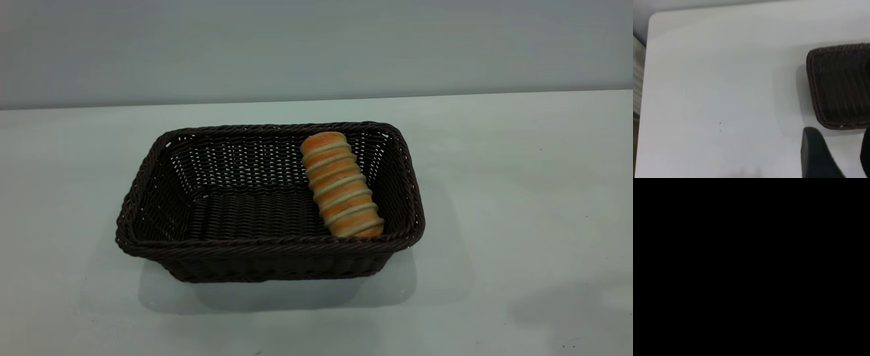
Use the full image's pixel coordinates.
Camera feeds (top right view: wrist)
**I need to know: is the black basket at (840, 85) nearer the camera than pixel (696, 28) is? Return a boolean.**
true

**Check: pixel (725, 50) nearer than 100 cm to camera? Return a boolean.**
true

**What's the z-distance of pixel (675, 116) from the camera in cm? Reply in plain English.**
Approximately 61.2 cm.

